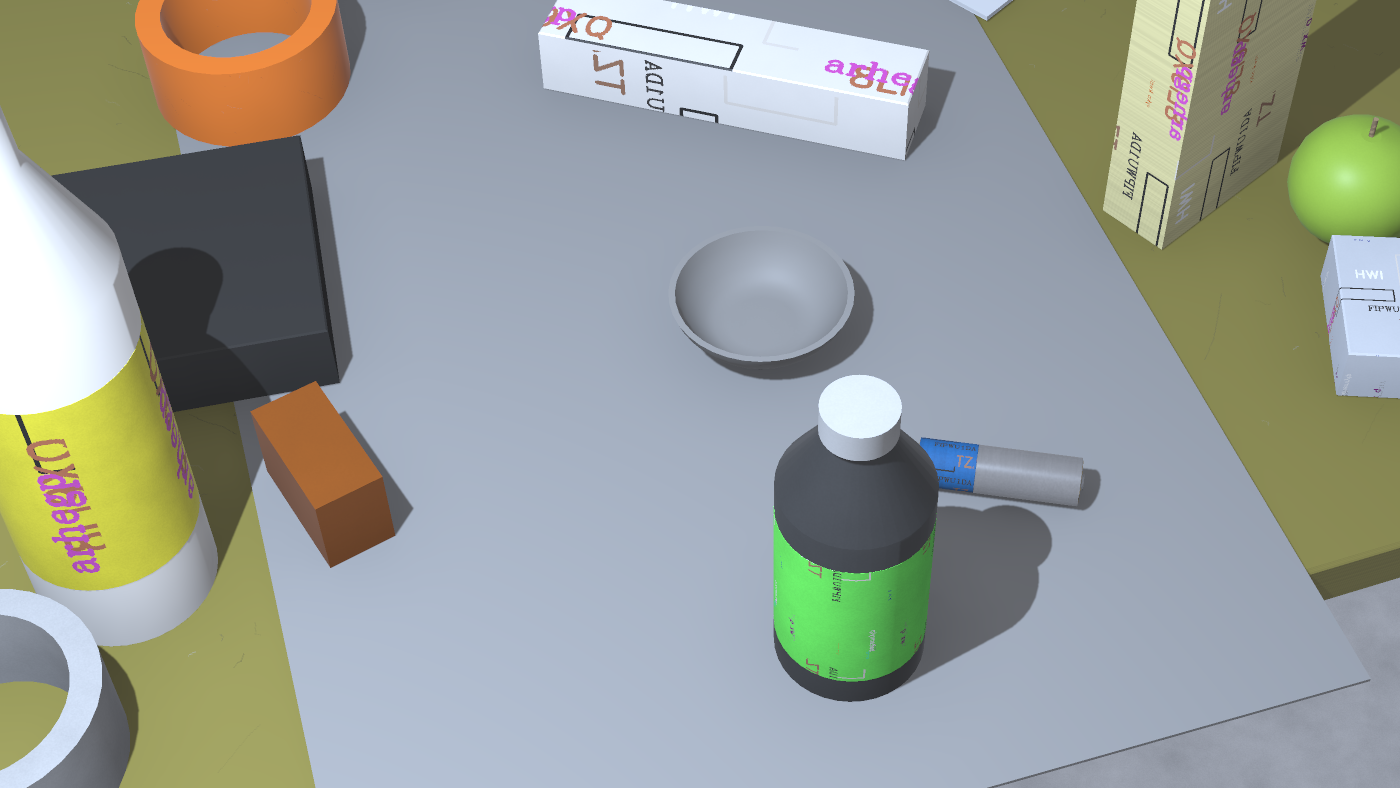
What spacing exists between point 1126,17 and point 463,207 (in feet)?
1.204

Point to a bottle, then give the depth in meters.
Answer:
[853,546], 0.799 meters

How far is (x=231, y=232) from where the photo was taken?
1.008 metres

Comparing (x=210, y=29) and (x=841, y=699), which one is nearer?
(x=841, y=699)

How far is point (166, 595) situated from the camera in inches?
35.26

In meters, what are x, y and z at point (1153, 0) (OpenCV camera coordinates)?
(0.198, -0.172, 0.950)

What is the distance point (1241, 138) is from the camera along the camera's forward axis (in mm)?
1028

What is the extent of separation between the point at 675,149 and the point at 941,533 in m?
0.268

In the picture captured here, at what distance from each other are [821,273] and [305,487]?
0.263m

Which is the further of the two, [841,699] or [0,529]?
[0,529]

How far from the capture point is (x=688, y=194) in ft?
3.508

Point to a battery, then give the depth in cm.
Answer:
(1006, 471), 92.8 cm

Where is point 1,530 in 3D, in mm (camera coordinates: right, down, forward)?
(-304, 59, 947)

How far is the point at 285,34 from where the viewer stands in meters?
1.155

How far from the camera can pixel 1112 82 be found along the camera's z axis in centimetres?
111.7

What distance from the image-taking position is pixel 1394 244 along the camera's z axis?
0.998 metres

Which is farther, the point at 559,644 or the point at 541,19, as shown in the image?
the point at 541,19

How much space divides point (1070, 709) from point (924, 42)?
0.409 metres

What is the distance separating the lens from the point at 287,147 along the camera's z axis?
1045 millimetres
